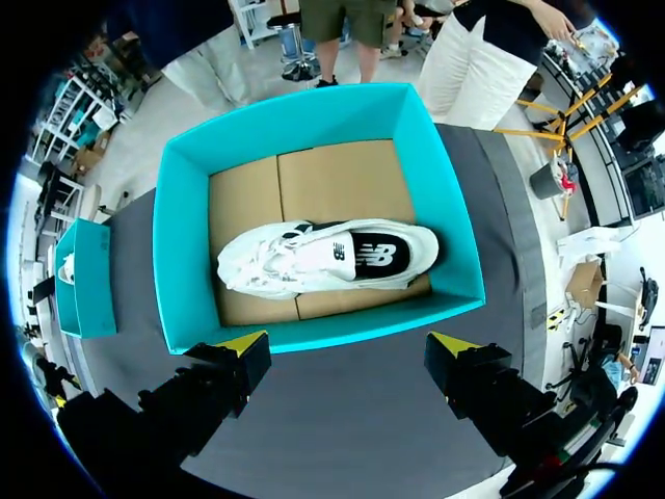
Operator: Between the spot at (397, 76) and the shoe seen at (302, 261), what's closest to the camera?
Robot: the shoe seen at (302, 261)
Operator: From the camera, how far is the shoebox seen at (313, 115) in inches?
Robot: 10.4 inches
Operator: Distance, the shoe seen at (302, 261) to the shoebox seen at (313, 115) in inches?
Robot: 8.2 inches
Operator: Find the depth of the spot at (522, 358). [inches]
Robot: 12.8 inches
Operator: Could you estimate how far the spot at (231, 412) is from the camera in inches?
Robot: 2.4 inches
